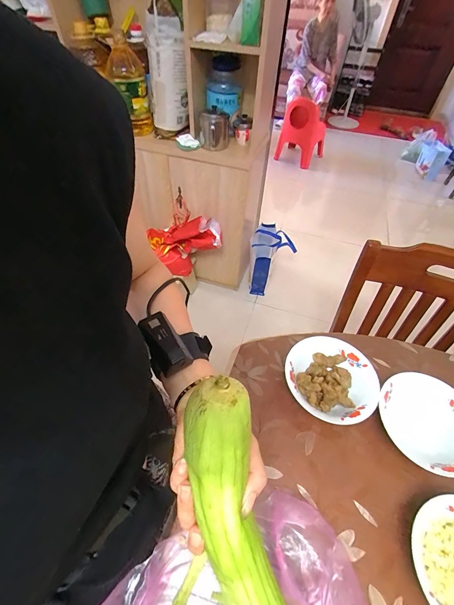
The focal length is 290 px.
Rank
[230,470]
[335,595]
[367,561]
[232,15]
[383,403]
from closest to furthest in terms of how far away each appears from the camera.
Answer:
1. [230,470]
2. [335,595]
3. [367,561]
4. [383,403]
5. [232,15]

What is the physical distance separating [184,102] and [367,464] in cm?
138.7

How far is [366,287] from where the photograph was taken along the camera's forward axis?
779 millimetres

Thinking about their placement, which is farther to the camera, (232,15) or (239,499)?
(232,15)

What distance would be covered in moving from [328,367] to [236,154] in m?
1.024

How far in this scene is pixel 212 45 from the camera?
1.046 metres

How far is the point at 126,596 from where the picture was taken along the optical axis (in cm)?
36.4

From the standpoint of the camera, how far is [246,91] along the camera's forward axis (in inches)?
58.32

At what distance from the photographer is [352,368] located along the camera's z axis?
575 mm

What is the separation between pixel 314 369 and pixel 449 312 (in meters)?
0.435

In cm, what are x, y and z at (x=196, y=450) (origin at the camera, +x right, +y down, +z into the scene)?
(-2.3, 11.1, 21.4)

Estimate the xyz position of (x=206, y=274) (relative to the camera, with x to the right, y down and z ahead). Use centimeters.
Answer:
(-12.2, -17.4, 174.8)

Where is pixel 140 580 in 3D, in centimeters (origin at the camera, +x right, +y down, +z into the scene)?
(-11.5, 36.9, 37.8)

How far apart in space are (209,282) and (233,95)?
957 mm

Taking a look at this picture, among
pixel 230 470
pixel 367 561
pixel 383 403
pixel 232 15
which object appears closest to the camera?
pixel 230 470

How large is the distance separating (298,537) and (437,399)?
0.348m

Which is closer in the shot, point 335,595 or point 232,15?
point 335,595

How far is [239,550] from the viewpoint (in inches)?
9.22

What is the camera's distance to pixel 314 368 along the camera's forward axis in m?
0.580

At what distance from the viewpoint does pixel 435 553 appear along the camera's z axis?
1.300 ft

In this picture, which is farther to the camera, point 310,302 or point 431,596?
point 310,302

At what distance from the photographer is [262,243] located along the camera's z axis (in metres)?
1.746

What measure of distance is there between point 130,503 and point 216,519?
0.096 m
